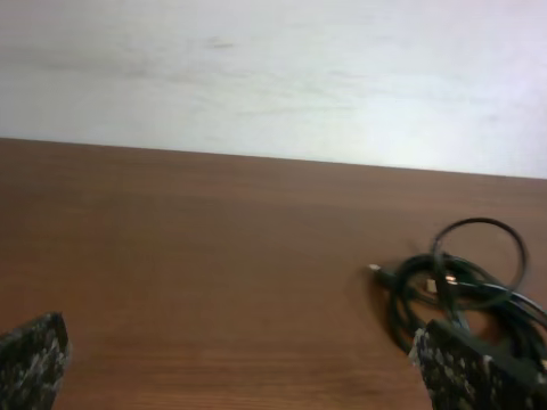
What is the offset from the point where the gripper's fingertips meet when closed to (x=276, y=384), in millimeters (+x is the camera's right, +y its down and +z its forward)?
(9, 97, 174)

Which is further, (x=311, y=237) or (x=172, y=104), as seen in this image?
(x=172, y=104)

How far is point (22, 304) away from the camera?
0.301 metres

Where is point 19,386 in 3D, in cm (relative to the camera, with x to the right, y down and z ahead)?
(-5.2, 3.7, 7.2)

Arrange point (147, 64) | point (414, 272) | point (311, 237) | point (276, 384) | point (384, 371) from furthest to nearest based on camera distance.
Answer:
point (147, 64) > point (311, 237) > point (414, 272) > point (384, 371) > point (276, 384)

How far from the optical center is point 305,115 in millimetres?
600

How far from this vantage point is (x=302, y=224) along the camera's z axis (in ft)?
1.510

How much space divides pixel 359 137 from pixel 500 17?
25.0 cm

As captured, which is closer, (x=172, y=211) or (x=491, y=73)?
(x=172, y=211)

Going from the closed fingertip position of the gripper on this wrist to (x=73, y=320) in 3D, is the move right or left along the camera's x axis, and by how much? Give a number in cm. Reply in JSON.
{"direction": "left", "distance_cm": 15.8}

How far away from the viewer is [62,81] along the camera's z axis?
1.817 ft

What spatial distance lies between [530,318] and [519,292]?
51 millimetres

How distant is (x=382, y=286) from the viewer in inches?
14.84

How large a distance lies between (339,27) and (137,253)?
0.417 m

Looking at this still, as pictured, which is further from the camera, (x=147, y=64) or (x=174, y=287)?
(x=147, y=64)

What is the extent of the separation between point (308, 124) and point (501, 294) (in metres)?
0.367

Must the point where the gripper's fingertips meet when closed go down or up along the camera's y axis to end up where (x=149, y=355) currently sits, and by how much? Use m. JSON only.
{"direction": "down", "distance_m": 0.081}

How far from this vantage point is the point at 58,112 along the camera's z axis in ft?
1.896

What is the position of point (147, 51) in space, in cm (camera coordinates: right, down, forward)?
(-18.8, -22.9, 53.9)

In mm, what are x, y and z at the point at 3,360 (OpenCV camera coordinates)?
(-51, 29, 66)

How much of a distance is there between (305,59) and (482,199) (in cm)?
34.1

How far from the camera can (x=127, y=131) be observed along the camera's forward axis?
600 mm

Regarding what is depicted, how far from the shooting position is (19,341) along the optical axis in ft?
0.234

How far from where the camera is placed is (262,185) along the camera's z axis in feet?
1.775

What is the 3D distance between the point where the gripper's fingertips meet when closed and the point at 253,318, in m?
0.235

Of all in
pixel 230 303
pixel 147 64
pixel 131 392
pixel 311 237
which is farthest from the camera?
pixel 147 64

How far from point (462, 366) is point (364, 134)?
56.9 centimetres
